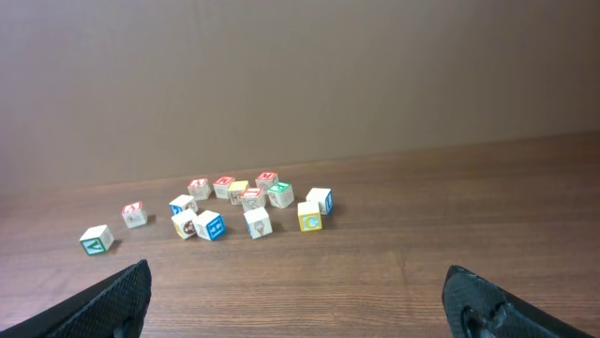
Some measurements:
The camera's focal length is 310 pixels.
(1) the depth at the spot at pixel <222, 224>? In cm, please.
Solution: Around 45.3 cm.
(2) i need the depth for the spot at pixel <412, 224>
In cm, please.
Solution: Around 40.3 cm.
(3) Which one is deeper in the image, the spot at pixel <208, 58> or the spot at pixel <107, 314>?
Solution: The spot at pixel <208, 58>.
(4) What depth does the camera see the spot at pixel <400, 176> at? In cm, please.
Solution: Around 52.1 cm.
